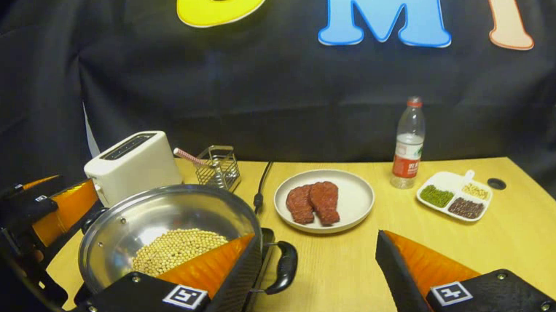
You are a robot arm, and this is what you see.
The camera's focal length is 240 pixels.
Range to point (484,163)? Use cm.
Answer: In this image, the depth of point (484,163) is roughly 48.5 centimeters.
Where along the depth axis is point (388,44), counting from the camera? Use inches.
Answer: The camera sees point (388,44) at a depth of 18.6 inches.
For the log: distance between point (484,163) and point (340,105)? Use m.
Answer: Going straight from point (484,163) to point (340,105) covers 0.480 meters.
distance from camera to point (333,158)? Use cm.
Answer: Relative to the camera, point (333,158) sits at a depth of 65.7 centimeters.
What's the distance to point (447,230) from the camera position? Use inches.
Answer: Along the camera's viewing axis, point (447,230) is 12.9 inches out.
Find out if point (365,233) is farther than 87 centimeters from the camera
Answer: No.
